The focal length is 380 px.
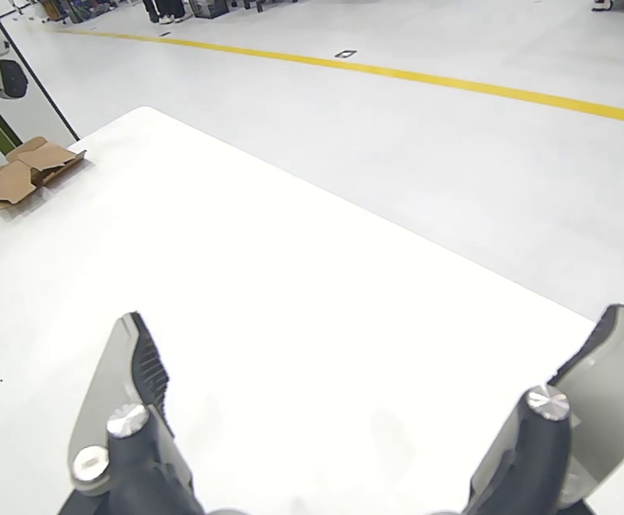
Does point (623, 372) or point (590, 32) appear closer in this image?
point (623, 372)

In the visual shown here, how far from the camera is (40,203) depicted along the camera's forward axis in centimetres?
59.8

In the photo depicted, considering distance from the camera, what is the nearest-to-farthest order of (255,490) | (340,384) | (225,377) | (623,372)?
(623,372)
(255,490)
(340,384)
(225,377)

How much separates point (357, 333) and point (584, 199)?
4.108 feet

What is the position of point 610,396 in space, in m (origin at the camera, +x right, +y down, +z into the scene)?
(0.063, 0.029, 0.070)

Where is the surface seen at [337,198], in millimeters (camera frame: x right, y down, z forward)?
(26, -65, 416)

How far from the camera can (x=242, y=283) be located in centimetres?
36.8

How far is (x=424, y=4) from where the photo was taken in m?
3.014

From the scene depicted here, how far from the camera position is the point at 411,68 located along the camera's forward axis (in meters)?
2.214

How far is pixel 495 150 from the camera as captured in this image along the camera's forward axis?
4.826 ft

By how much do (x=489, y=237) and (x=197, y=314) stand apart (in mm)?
1043

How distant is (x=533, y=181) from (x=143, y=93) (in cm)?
272.5

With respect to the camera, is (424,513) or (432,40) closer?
(424,513)

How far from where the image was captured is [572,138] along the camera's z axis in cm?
139.5

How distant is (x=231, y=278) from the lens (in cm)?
37.7

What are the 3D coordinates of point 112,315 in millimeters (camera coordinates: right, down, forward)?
(-199, 57, 389)

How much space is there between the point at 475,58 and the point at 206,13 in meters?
3.149

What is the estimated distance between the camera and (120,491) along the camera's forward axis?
0.070m

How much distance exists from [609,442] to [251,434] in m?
0.238

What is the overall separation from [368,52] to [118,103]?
70.05 inches

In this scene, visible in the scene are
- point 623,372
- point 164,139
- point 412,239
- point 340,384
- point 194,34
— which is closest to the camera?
point 623,372

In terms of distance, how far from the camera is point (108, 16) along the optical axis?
514.8cm

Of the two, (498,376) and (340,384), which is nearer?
(498,376)
